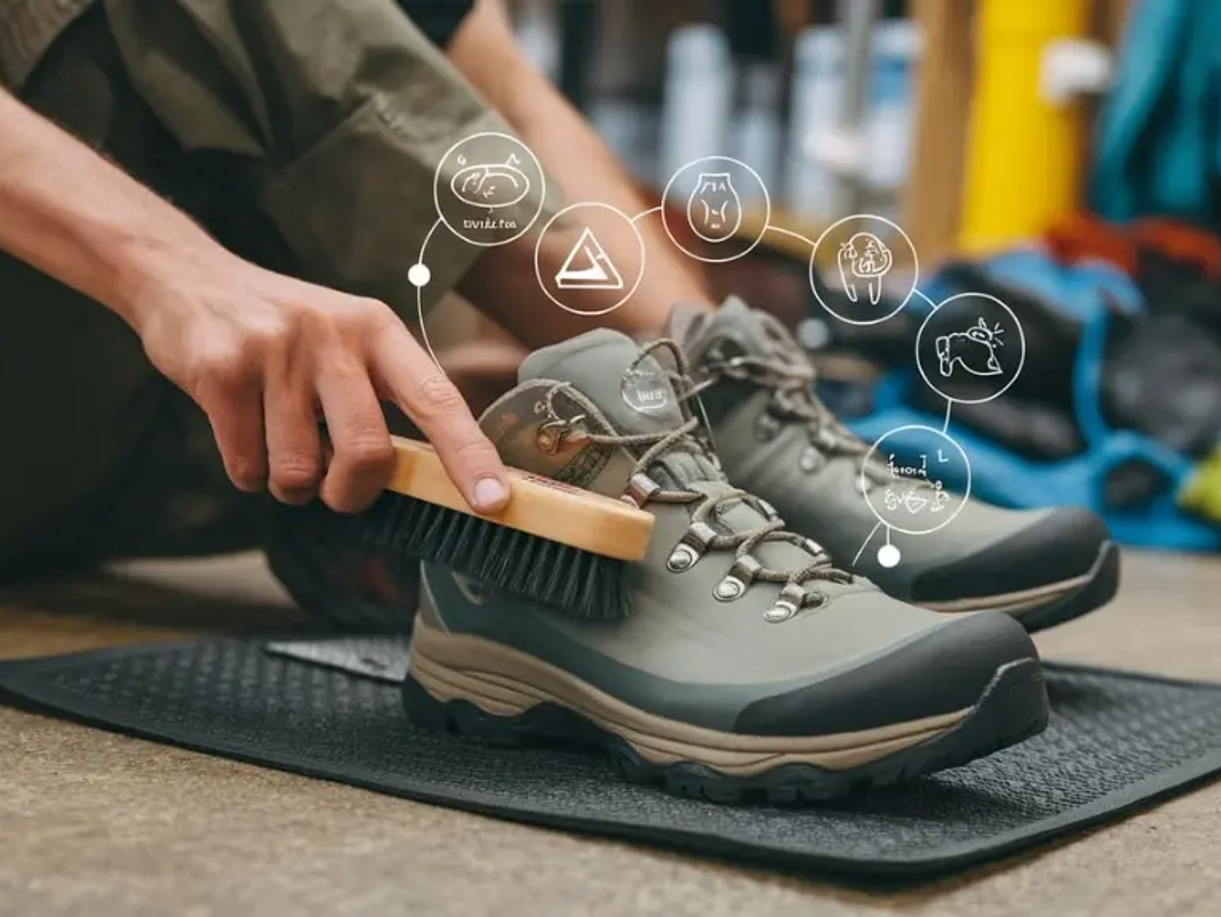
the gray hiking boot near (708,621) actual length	10.7 inches
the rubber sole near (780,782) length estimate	10.6 inches
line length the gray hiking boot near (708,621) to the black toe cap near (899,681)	3.8 inches
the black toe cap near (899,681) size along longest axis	5.0 inches
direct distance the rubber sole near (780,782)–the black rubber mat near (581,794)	3.5 inches
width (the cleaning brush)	2.1 inches
